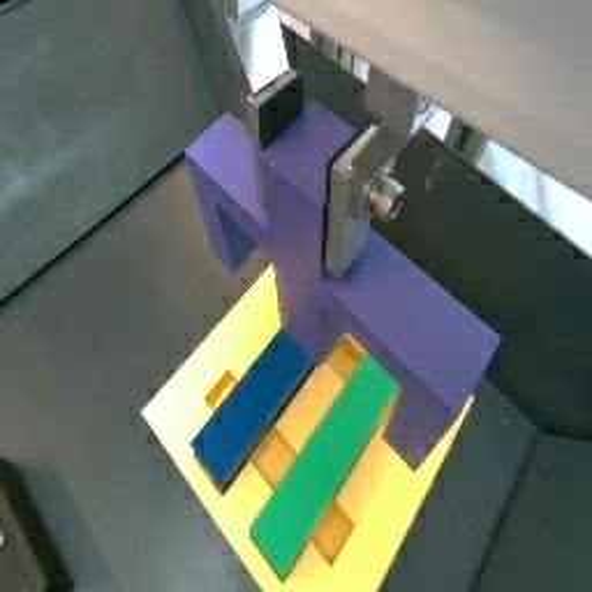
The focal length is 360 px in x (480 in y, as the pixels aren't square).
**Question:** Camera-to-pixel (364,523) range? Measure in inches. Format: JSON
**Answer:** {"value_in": 12.2}

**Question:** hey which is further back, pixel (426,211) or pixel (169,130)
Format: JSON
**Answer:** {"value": "pixel (169,130)"}

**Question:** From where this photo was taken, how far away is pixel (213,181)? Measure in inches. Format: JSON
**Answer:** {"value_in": 7.2}

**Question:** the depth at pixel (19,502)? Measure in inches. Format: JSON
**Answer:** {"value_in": 13.0}

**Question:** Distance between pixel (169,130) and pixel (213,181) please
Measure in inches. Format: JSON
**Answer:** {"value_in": 15.7}

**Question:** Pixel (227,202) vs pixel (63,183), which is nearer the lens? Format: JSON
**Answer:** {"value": "pixel (227,202)"}

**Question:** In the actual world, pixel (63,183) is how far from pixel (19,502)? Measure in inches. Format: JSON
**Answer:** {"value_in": 11.3}

